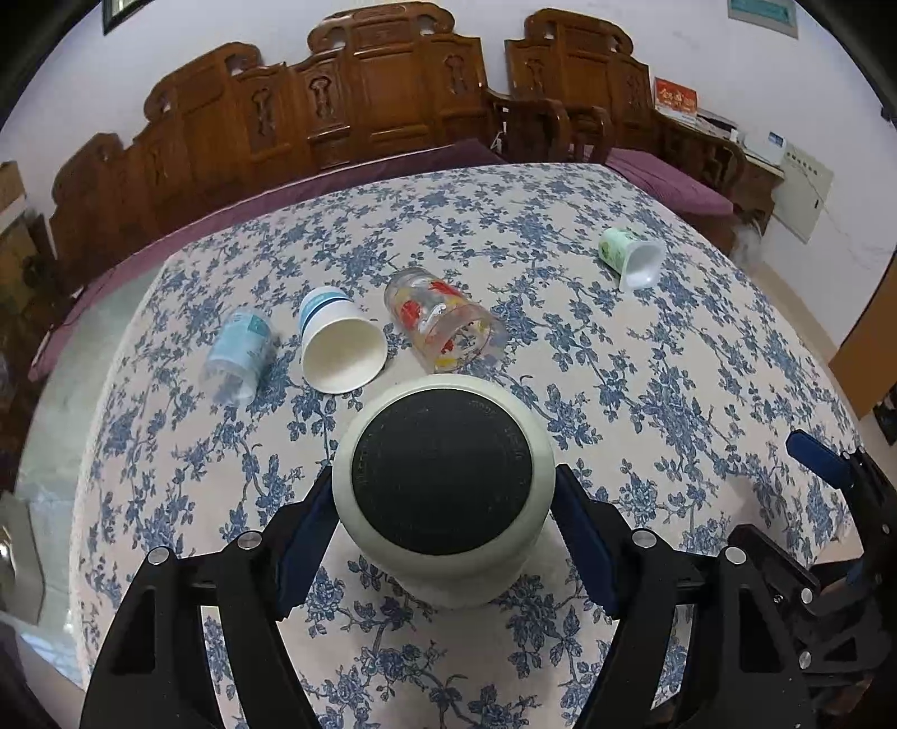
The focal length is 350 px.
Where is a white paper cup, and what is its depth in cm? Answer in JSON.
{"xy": [343, 347], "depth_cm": 26.3}
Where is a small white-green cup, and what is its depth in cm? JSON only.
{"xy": [637, 259], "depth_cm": 32.1}
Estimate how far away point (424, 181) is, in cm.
56.1
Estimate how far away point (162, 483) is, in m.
0.232
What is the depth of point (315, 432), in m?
0.263
